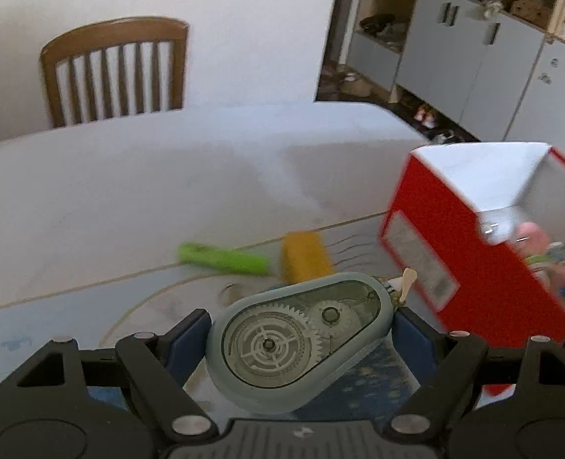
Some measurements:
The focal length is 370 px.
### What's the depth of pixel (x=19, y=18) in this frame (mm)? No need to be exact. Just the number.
727

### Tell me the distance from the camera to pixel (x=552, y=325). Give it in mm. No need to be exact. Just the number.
202

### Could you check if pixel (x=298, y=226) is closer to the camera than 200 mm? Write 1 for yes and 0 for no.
0

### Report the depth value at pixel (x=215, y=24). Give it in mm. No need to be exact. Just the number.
1041

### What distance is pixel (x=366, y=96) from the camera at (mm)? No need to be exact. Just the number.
2691

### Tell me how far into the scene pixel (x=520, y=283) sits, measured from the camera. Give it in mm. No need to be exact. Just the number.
227

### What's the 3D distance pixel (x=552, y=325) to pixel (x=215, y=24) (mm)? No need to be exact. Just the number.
1173

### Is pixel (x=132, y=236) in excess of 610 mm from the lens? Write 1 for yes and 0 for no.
0

